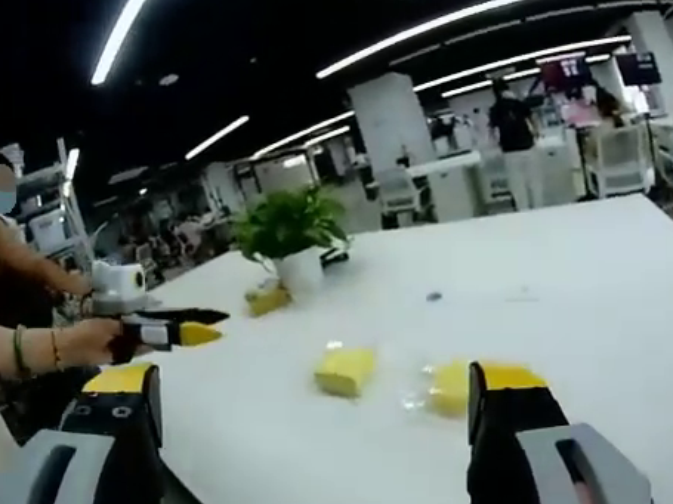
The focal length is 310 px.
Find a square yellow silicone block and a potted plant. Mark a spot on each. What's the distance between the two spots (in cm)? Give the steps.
Square yellow silicone block: at (345, 370), depth ~ 45.6 cm
Potted plant: at (286, 229), depth ~ 87.8 cm
Difference in the image plane ~ 25.6 cm
Depth difference = 87.8 - 45.6 = 42.2 cm
Distance = sqrt(difference in the image plane**2 + depth difference**2) = sqrt(25.6**2 + 42.2**2) = 49.4 cm
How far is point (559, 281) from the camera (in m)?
0.491
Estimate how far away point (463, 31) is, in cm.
412.5
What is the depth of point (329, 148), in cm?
600.4
